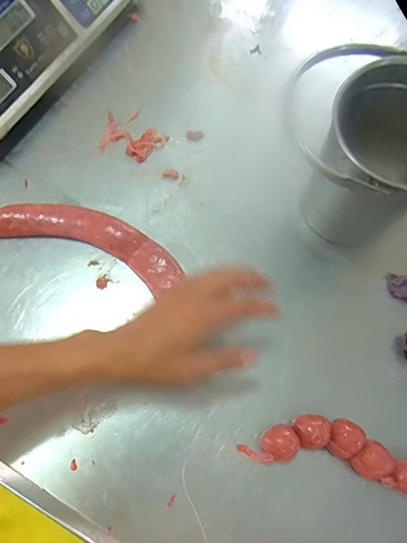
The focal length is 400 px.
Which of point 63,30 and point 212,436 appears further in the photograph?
point 63,30

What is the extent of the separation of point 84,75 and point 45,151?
0.369 ft

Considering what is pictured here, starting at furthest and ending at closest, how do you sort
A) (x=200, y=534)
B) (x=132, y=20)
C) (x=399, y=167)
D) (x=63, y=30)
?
(x=132, y=20) > (x=63, y=30) > (x=399, y=167) > (x=200, y=534)

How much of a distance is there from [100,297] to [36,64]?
28.2cm

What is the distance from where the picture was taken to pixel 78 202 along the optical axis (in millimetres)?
494

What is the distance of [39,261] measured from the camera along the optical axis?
45.3cm

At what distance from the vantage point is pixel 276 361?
1.471 ft

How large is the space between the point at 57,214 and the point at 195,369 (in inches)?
10.00

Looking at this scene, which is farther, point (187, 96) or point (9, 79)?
point (187, 96)

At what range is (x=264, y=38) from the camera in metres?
0.603

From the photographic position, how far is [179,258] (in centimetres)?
47.7

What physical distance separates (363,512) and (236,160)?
423 mm

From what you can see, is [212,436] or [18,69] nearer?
[212,436]

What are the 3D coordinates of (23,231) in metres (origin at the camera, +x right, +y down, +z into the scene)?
(-0.210, -0.040, 0.462)

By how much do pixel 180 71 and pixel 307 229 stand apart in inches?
10.45

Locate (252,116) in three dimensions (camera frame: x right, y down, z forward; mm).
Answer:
(56, -182, 549)

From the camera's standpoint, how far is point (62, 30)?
0.520 meters

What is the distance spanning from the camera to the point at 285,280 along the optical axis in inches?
19.23

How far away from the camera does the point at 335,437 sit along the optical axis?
38.6 centimetres

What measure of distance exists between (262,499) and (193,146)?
417 mm

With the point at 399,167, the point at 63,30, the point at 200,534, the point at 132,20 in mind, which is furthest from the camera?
the point at 132,20

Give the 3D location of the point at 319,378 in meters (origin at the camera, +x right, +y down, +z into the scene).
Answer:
(0.130, 0.127, 0.451)

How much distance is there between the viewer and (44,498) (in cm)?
35.8
